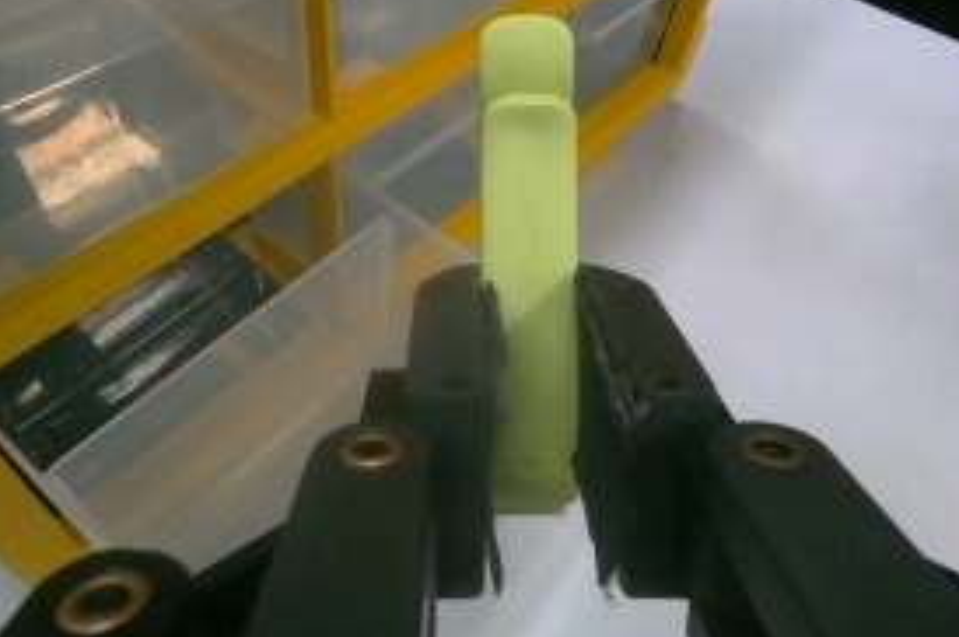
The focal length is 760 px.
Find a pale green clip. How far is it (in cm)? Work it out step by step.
Location: (537, 264)
Endpoints: (526, 15), (532, 512)
Apparent size = √((532 − 526)² + (512 − 15)²) = 497 px
Physical size ≈ 5.8 cm
Distance from the camera = focal length × physical size ÷ apparent size = 760 × 5.8 ÷ 497 = 8.9 cm
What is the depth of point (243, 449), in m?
0.243
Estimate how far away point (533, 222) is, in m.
0.089
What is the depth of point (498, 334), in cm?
8.9
